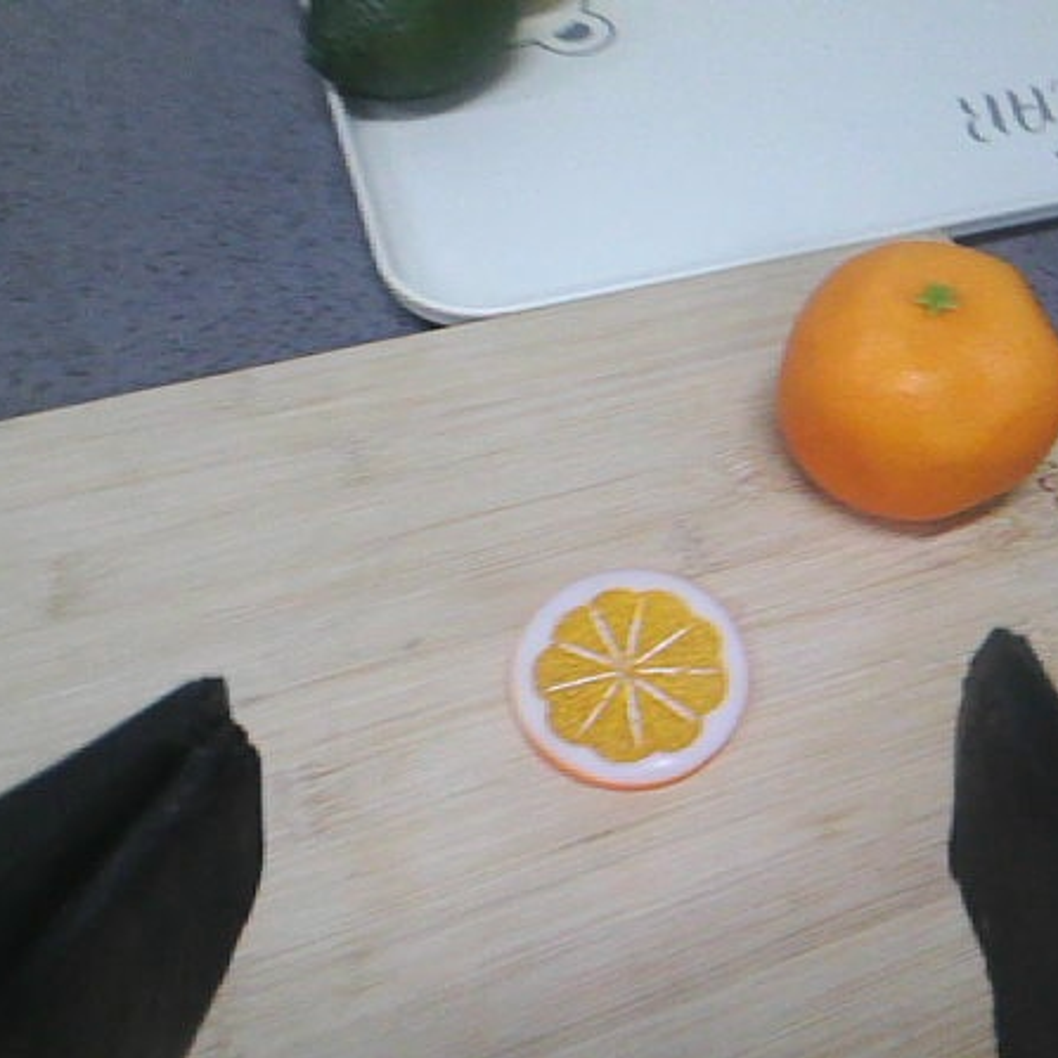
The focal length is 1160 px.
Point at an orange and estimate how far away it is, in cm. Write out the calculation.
Position in the image: (926, 391)
Opposite edges: (791, 454), (1042, 310)
Size in the image = √((1042 - 791)² + (454 - 310)²) = 289 px
Physical size ≈ 7.2 cm
Distance from the camera = focal length · physical size / size in the image = 1160 · 7.2 / 289 = 28.9 cm
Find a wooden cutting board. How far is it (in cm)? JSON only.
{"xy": [495, 945], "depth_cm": 24.3}
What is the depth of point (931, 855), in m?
0.26
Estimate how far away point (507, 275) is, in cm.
38.7
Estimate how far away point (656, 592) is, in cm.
29.5
